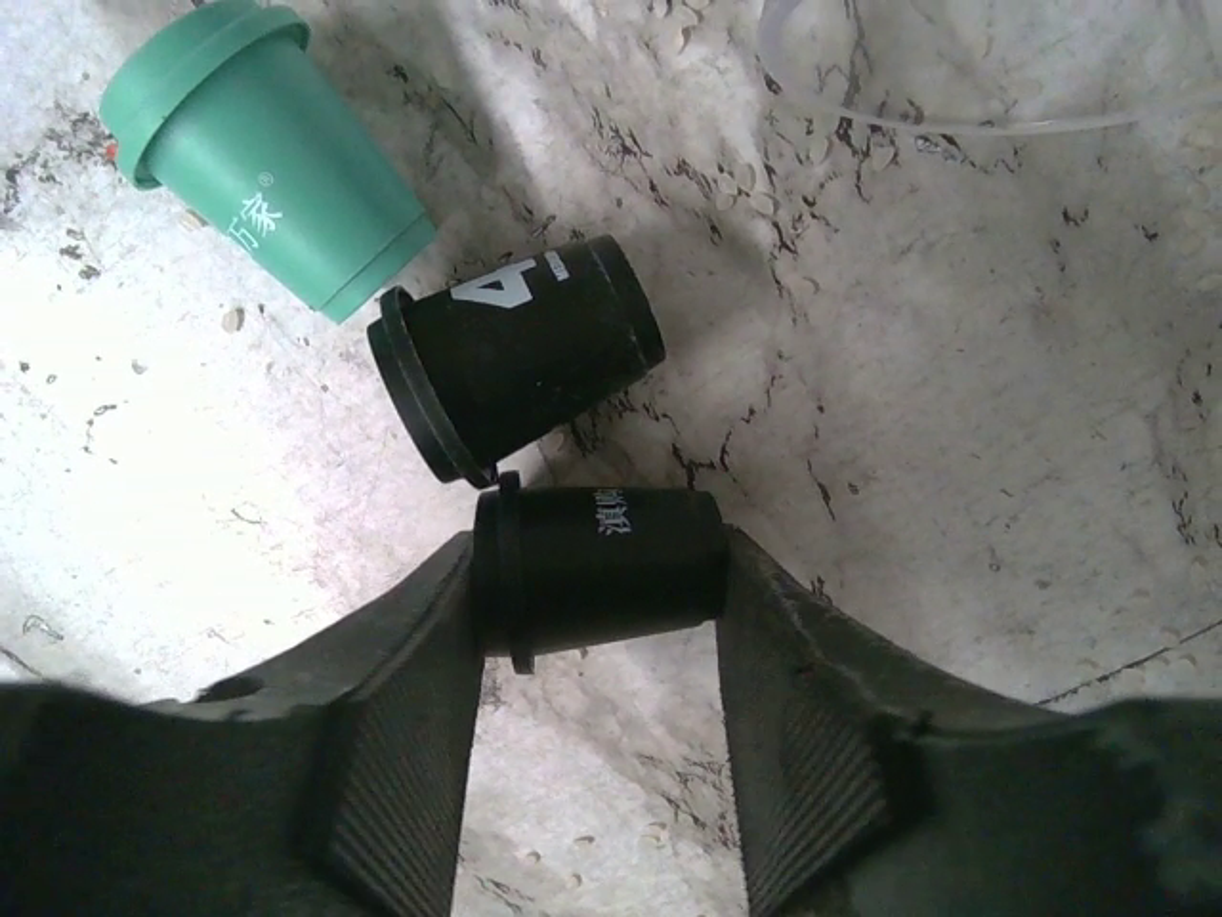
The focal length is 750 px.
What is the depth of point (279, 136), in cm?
10.7
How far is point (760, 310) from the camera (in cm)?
13.9
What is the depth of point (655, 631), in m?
0.14
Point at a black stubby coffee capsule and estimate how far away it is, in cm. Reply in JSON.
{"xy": [493, 362], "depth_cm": 11.5}
